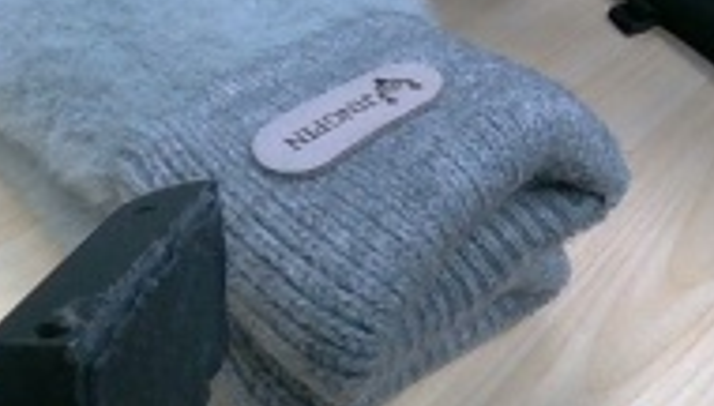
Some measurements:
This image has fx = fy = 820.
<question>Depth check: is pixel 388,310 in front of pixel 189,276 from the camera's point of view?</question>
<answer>No.</answer>
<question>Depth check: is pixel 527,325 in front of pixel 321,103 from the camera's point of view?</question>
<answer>No.</answer>
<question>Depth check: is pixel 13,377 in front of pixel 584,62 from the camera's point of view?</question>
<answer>Yes.</answer>
